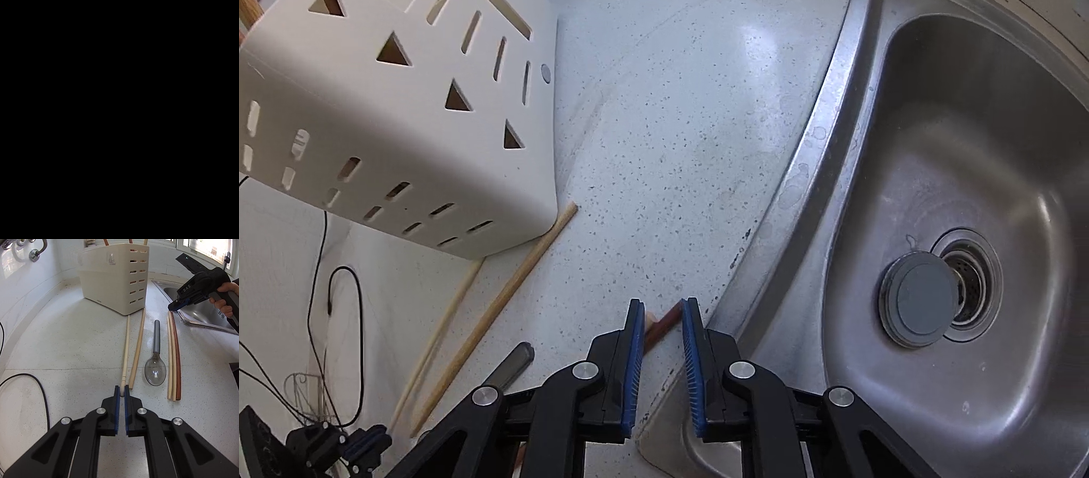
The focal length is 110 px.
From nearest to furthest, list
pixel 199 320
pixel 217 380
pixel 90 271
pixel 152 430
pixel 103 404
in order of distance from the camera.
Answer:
pixel 152 430 → pixel 103 404 → pixel 217 380 → pixel 90 271 → pixel 199 320

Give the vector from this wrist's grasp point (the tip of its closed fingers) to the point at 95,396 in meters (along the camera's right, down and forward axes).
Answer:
(-0.038, 0.013, 0.019)

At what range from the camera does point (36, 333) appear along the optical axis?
0.24 m

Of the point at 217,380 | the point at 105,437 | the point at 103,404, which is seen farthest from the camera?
the point at 217,380

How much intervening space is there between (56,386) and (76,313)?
8.15 inches

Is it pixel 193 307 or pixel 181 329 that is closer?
pixel 181 329

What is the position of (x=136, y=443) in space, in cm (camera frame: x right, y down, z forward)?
(2.0, 10.3, 10.9)

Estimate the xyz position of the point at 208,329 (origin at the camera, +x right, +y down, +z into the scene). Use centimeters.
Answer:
(23.9, -8.3, 23.0)

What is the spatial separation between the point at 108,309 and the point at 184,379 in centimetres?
24.3

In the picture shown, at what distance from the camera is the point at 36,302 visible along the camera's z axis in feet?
1.03

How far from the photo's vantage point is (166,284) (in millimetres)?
447

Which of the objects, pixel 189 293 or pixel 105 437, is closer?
pixel 105 437

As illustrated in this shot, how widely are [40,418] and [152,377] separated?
0.607 ft

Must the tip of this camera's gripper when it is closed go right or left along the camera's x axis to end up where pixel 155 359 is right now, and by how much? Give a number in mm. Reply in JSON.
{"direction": "right", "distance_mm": 52}

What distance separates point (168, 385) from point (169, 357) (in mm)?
53

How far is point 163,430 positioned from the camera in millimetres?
63

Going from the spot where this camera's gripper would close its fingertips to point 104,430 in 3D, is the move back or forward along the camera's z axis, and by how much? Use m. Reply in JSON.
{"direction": "back", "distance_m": 0.063}

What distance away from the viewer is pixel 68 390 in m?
0.15

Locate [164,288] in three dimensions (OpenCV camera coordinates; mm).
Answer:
(205, -327, 423)

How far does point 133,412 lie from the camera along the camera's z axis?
8.1 cm

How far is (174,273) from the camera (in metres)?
0.45

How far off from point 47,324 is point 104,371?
0.24 metres

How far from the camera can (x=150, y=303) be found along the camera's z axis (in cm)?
29.3

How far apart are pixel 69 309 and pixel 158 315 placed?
256 mm

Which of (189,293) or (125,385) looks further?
(189,293)

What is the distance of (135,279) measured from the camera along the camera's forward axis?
0.612 feet

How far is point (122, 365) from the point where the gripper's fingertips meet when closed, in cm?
5.5
